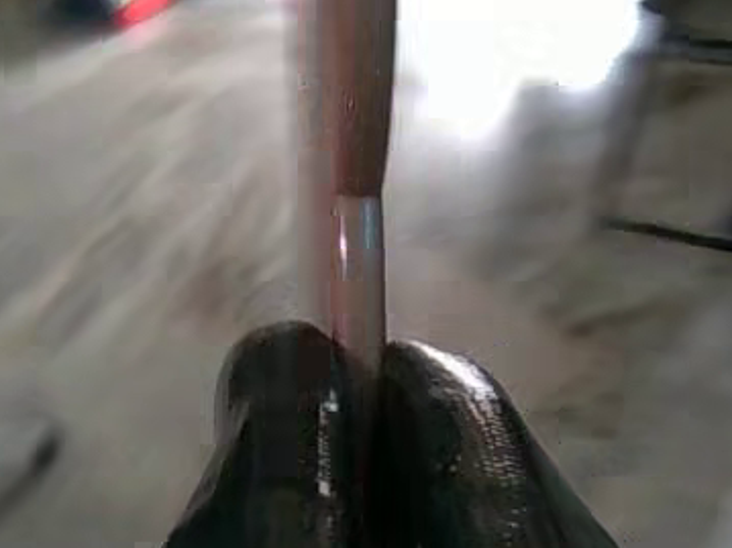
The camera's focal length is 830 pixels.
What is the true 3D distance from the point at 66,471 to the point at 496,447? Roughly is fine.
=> 38 inches
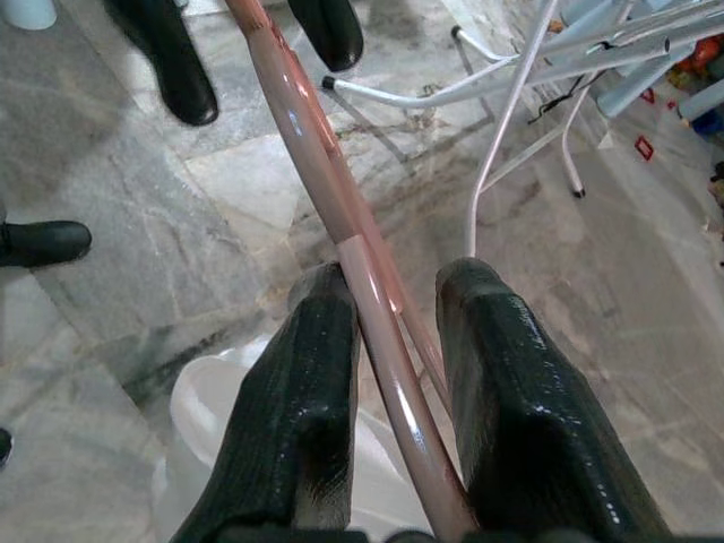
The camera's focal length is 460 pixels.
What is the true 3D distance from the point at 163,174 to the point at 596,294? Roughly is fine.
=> 44 inches
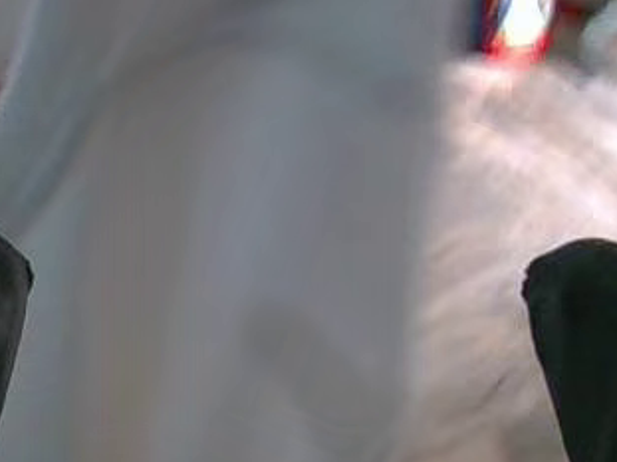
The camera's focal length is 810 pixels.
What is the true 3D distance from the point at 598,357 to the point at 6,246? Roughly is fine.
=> 3 inches
